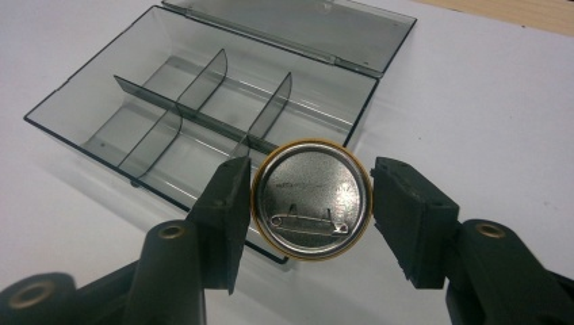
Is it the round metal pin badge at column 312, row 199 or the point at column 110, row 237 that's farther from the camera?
the point at column 110, row 237

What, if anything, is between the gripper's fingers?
The gripper is holding a round metal badge with its pin side showing.

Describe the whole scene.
Two dark gripper fingers hold a round, silver-backed badge with a safety-pin style clasp and a yellowish rim. Behind it, an open, see-through grey box with dividers and a lid sits on a white surface. A strip of wood-coloured surface shows at the top right.

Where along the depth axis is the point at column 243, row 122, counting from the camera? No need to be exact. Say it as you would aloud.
two hundred twenty millimetres

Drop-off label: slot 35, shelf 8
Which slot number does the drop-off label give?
Slot 35

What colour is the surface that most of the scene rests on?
White

